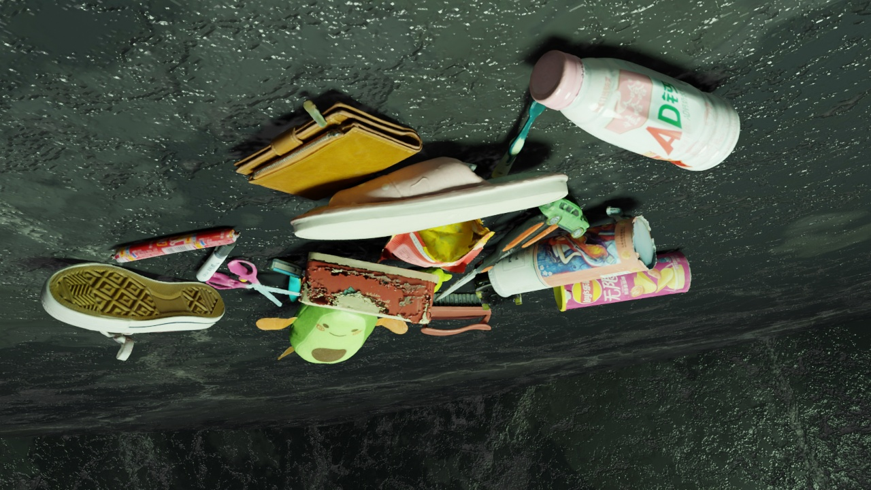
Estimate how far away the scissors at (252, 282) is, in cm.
84.6
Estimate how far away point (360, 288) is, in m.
0.764
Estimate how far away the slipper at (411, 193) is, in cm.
61.2
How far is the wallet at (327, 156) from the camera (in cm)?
54.1
